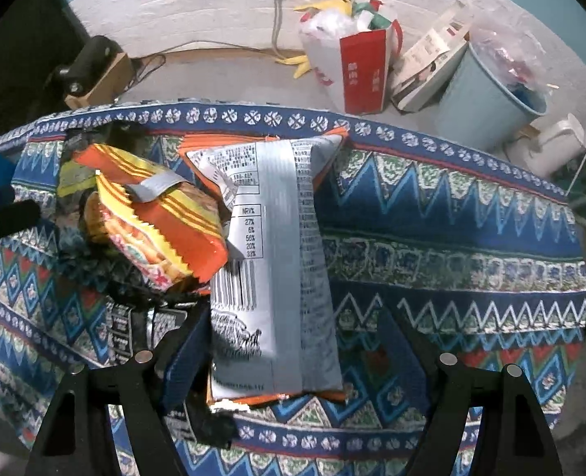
1. Which one is deeper in the image, the point at (278, 335) or the point at (267, 124)?
The more distant is the point at (267, 124).
2. Which one is deeper in the image, the point at (485, 238) or the point at (275, 82)?
The more distant is the point at (275, 82).
3. Which one is deeper in the image, the point at (440, 210) or the point at (130, 230)?
The more distant is the point at (440, 210).
4. depth of the point at (443, 416)
No need to be exact.
The point at (443, 416) sits about 2 inches away.
5. how far between the point at (440, 210) and the point at (278, 335)
No need to be exact.
Somewhere around 5 inches.
6. What is the direct line distance between the point at (443, 416) and the point at (267, 124)? No need to be exact.
Roughly 6 inches.
